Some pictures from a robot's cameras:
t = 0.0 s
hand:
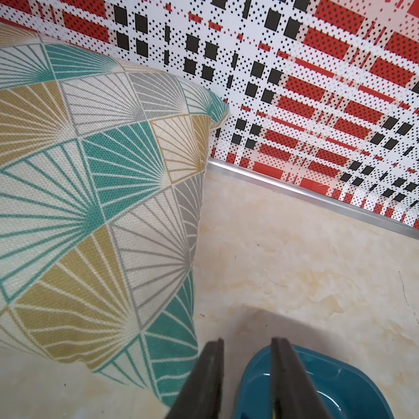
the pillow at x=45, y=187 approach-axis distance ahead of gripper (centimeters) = 9.7
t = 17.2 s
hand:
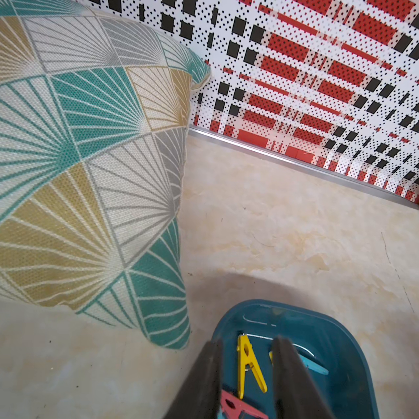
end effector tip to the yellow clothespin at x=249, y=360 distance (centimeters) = 20.2
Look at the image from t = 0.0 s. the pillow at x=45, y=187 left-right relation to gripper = left
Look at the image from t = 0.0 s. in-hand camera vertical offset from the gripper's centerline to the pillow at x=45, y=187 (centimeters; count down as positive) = -2.7
